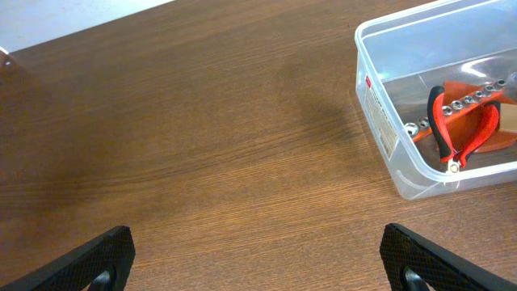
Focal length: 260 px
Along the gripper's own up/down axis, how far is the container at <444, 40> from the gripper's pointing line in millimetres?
Target offset 49 millimeters up.
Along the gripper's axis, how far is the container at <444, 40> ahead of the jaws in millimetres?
That'd be 265 millimeters.
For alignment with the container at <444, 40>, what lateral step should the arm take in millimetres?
Should be 222 millimeters to the right.
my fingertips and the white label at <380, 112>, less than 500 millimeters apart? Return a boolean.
True
